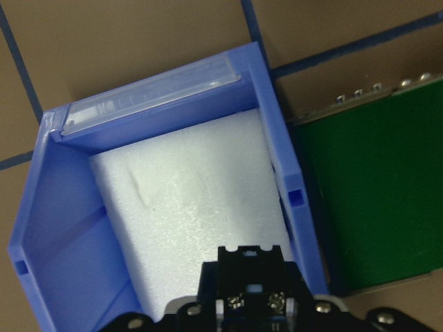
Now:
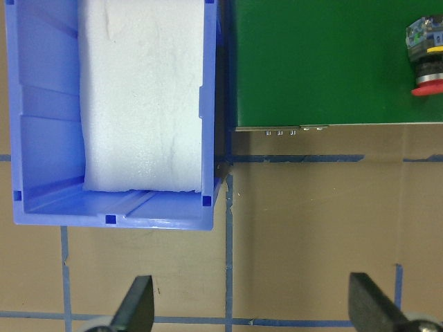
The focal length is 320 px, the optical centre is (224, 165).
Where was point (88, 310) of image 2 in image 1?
out of view
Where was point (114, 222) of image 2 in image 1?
out of view
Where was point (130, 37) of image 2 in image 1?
[170, 198]
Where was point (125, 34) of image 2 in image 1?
[163, 196]
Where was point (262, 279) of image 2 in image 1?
out of view
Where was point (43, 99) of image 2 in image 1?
out of view
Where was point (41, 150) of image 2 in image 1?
out of view
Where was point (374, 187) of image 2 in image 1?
out of view
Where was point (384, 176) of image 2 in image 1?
out of view
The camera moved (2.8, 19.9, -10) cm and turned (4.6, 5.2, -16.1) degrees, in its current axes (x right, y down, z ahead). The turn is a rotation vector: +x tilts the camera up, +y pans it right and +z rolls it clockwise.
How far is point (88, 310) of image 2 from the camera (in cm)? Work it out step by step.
Match in image 1: out of view, so can't triangulate
Depth by eye ≈ 47.2 cm
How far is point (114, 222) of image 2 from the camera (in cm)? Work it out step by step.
Match in image 1: out of view, so can't triangulate
Depth by eye ≈ 31.7 cm
